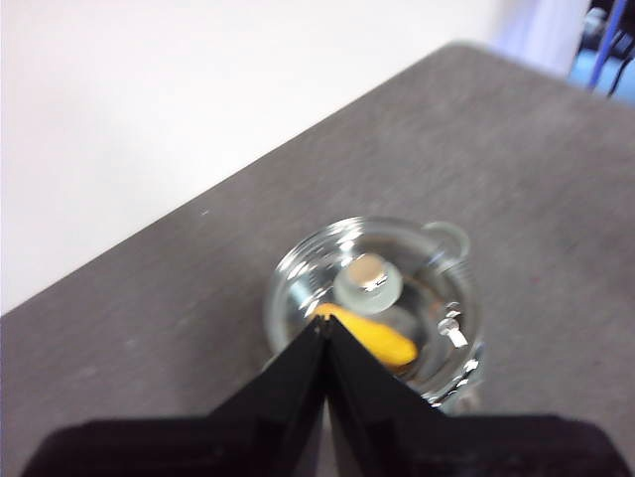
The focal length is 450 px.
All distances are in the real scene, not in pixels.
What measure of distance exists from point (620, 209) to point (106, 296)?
0.83m

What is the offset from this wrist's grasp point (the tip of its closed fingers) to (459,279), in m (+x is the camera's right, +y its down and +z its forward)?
(0.155, 0.020, 0.385)

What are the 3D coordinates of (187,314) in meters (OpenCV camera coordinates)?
(-0.213, 0.117, 0.698)

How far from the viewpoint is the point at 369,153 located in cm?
86.1

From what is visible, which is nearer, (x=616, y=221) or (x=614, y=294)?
(x=614, y=294)

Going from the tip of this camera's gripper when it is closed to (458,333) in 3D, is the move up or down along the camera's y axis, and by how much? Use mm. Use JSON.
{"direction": "down", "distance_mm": 79}

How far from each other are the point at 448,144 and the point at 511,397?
1.546ft

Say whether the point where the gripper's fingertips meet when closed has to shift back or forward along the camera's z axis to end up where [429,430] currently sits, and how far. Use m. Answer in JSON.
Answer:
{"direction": "back", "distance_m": 0.078}

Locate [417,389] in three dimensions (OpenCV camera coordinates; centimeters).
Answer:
(9.2, 15.0, 45.3)

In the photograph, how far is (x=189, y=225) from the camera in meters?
0.82

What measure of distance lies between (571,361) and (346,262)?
307mm

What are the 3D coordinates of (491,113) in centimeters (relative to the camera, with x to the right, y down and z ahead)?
(32.4, -24.4, 88.0)

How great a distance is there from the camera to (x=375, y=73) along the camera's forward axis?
3.155 ft

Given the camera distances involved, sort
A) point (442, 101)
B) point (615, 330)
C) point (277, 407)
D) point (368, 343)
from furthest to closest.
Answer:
point (442, 101) > point (615, 330) > point (368, 343) > point (277, 407)

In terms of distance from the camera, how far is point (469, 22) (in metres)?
1.06

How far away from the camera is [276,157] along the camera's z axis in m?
0.90

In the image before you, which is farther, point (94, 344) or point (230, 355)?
point (94, 344)

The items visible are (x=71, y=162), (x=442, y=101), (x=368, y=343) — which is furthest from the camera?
(x=442, y=101)

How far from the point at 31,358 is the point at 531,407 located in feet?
2.33

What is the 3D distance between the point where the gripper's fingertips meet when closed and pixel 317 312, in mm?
429

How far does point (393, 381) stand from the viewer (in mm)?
91

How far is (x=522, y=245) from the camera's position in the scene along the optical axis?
683 millimetres

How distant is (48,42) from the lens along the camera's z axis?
568 mm

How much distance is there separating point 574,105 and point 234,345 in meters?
0.76

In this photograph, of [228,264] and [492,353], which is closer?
[492,353]

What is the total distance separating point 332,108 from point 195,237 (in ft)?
1.28

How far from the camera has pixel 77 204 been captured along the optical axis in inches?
28.34
